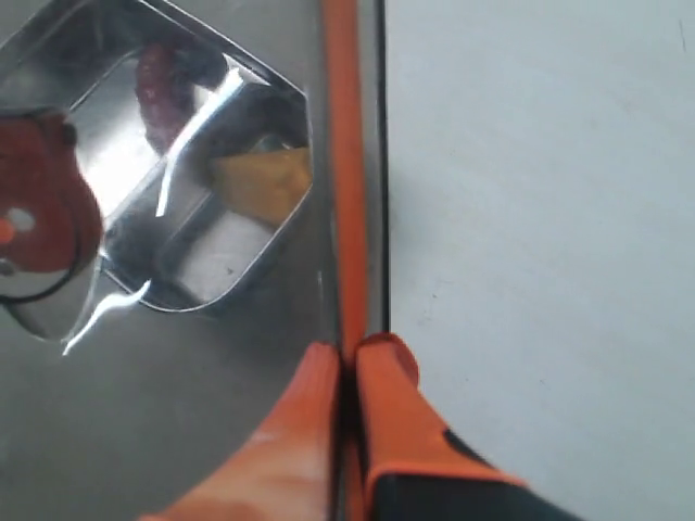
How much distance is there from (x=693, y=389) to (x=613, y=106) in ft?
0.61

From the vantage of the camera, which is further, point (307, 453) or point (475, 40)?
point (475, 40)

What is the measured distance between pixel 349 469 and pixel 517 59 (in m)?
0.34

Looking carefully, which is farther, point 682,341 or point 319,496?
point 682,341

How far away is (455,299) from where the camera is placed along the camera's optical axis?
1.105 feet

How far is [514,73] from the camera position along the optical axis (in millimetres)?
380

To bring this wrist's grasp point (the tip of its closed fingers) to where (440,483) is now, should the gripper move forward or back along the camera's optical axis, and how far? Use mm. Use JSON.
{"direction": "back", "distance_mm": 54}

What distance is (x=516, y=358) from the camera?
323mm

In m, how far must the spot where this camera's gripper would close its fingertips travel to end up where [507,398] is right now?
0.23

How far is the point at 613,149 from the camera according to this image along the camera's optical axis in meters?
0.36

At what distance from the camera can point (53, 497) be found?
0.32m

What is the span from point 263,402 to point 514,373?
0.497ft

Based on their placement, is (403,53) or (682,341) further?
(403,53)

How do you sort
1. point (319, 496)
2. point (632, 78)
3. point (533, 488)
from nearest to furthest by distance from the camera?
point (319, 496) → point (533, 488) → point (632, 78)

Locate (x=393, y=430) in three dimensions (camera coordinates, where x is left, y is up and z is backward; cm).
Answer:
(-0.7, -2.9, -8.0)

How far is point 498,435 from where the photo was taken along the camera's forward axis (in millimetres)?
311

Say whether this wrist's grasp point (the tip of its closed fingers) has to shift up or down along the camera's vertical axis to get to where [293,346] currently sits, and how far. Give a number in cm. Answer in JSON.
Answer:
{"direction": "down", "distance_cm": 3.5}

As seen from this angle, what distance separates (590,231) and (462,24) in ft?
0.58

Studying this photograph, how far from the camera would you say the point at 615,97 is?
1.207 ft

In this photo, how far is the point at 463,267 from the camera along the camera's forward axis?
0.34 m

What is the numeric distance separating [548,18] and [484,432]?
0.950 ft

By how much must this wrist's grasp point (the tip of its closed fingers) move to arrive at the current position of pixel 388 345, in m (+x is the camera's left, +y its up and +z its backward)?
(-0.007, 0.011, 0.008)

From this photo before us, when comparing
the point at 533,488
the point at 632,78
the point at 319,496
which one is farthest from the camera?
the point at 632,78

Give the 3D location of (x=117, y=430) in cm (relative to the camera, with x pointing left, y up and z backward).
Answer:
(13.9, -11.8, -32.9)

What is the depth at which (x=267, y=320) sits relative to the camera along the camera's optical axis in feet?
1.11

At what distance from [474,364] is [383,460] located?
26.7 centimetres

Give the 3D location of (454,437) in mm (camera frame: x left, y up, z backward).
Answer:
(-16, -29, -79)
